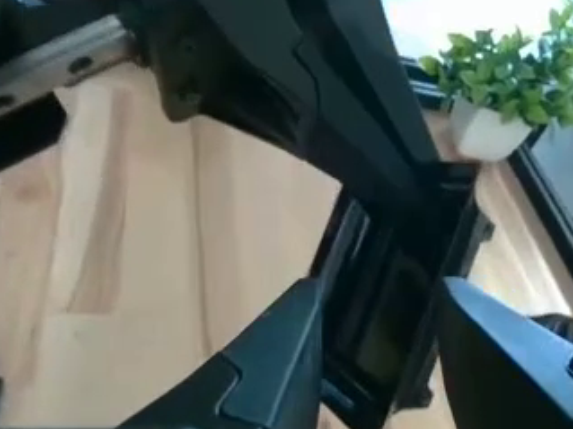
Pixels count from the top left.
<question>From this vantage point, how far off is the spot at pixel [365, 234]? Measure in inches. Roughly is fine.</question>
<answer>6</answer>
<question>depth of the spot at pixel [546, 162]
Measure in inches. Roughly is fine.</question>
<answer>93</answer>
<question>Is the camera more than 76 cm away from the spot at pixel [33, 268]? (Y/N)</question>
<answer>N</answer>
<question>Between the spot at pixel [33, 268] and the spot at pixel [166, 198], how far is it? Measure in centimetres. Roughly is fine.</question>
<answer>11</answer>
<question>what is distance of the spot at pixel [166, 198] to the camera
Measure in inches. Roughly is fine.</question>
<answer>18</answer>
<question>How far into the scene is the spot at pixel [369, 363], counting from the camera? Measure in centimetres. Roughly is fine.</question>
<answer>15</answer>
